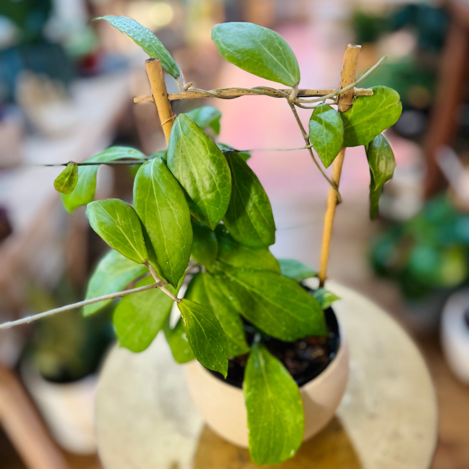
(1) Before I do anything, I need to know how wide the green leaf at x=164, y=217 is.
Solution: About 35 mm.
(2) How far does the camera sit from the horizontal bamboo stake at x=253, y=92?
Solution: About 472 mm.
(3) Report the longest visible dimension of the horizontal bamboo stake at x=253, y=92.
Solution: About 174 mm.
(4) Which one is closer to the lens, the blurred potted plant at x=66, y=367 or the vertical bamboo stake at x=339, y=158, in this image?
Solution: The vertical bamboo stake.
